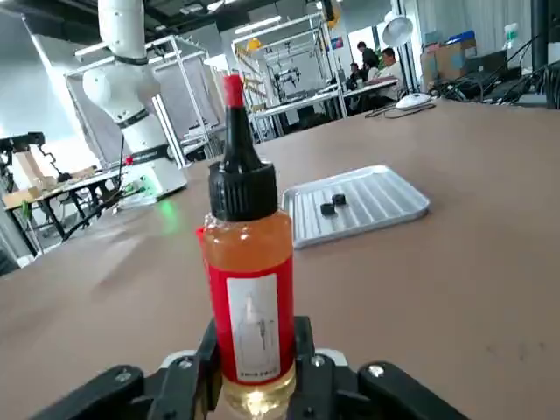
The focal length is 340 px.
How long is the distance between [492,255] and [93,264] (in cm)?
63.0

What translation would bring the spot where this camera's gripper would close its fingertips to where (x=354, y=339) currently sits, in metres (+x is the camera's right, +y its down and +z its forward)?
(0.065, 0.044, 0.105)

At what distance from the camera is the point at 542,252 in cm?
29.2

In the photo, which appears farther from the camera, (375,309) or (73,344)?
(73,344)

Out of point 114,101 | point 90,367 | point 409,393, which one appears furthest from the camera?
point 114,101

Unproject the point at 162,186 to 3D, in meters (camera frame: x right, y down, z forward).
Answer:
(-0.357, -0.074, 1.016)

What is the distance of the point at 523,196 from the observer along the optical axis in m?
0.396

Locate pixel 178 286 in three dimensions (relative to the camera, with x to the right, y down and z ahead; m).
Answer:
(-0.133, 0.097, 0.435)

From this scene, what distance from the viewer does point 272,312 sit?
11.4 centimetres

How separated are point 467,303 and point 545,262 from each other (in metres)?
0.081

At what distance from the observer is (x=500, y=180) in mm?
453

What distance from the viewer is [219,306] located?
115 mm

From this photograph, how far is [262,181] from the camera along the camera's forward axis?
0.344 ft

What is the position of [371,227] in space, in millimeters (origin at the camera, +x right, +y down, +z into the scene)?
(112, 19, 421)

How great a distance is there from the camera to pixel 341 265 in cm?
36.8

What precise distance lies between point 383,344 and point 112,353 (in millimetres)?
262

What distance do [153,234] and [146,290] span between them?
25.6cm

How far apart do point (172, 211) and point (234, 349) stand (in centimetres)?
77.0

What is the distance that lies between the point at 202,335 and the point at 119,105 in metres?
0.822

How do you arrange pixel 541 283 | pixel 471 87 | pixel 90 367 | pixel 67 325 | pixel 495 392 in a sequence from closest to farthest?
pixel 495 392
pixel 541 283
pixel 90 367
pixel 67 325
pixel 471 87

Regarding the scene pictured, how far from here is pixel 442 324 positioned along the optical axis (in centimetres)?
24.9

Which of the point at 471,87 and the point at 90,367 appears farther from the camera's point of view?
the point at 471,87

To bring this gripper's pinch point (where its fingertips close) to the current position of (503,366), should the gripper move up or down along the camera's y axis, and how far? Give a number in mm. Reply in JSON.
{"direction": "down", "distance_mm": 39}

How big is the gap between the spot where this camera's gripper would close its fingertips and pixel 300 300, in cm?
17.8

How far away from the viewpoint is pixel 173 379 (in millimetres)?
101

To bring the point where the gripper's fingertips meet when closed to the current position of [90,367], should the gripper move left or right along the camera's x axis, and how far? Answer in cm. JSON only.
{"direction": "left", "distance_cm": 17.6}

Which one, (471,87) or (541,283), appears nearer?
(541,283)
